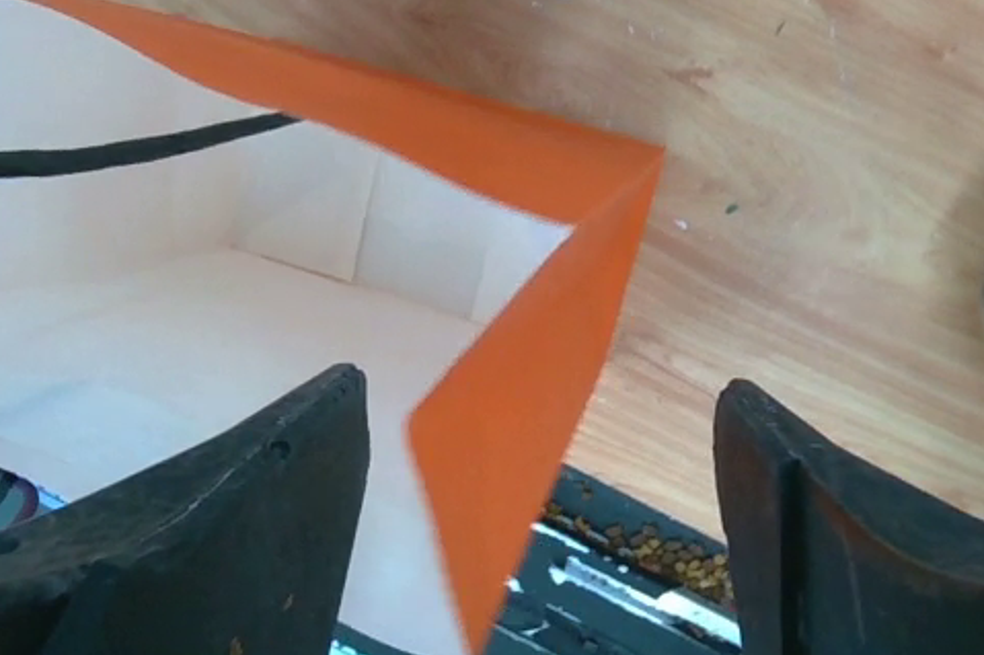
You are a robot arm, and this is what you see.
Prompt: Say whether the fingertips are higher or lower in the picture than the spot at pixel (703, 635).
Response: higher

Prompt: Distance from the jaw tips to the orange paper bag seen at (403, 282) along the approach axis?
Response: 20.9 cm

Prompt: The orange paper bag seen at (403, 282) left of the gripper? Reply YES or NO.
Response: YES

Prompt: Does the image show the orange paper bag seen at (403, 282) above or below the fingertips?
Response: above

